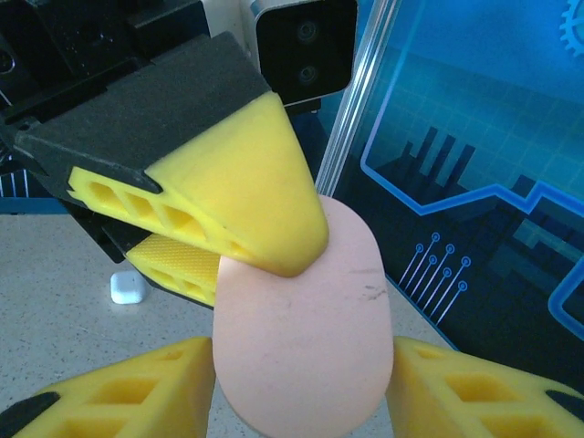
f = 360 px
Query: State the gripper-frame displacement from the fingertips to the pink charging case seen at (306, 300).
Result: 0.2 centimetres right, 2.0 centimetres up, 0.2 centimetres back
